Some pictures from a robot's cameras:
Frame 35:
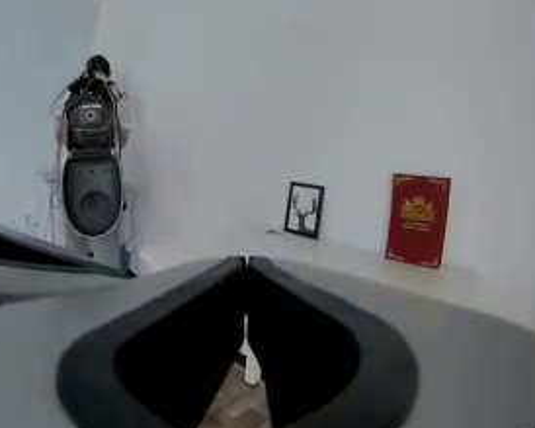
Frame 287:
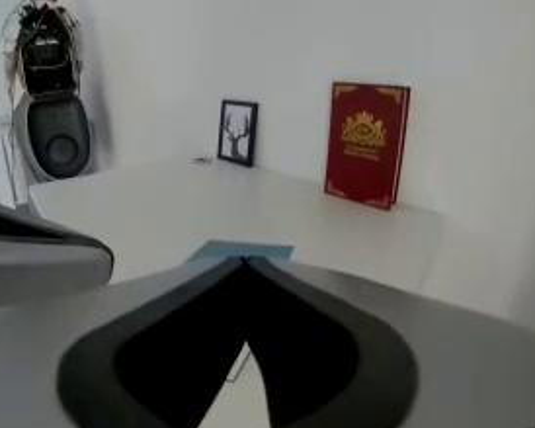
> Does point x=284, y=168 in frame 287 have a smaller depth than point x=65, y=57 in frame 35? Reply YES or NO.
YES
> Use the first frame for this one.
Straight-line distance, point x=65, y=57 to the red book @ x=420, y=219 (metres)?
2.72 metres
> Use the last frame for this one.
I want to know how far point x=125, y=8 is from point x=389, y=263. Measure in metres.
1.57 metres
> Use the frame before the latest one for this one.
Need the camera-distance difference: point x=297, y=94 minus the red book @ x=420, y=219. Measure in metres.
0.27 metres
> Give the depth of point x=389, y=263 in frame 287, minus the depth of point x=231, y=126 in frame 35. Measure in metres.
-0.91 metres
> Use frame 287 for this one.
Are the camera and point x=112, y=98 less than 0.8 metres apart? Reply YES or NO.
NO
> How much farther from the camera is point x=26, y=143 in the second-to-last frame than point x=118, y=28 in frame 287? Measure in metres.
0.62 metres
